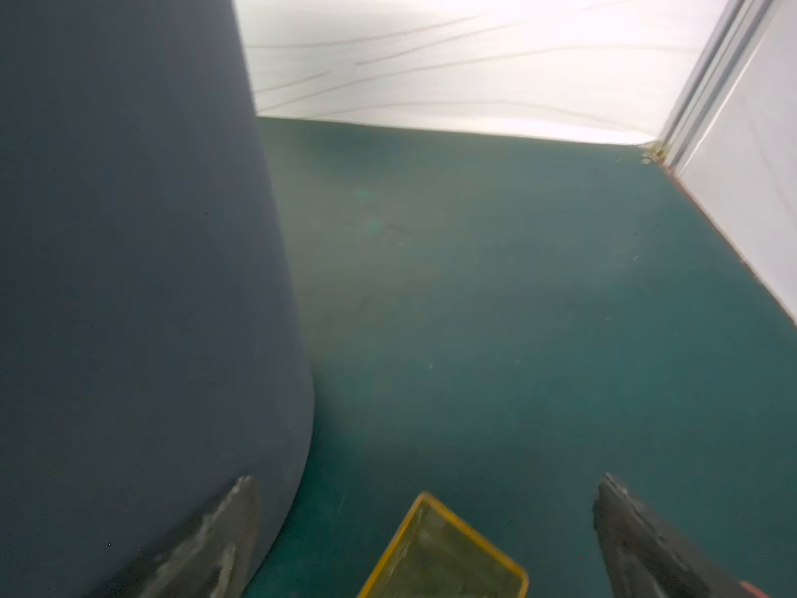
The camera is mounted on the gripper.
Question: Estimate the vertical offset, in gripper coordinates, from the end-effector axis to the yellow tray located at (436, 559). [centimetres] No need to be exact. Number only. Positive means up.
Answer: -5

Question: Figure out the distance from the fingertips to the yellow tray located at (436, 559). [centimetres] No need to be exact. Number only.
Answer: 5

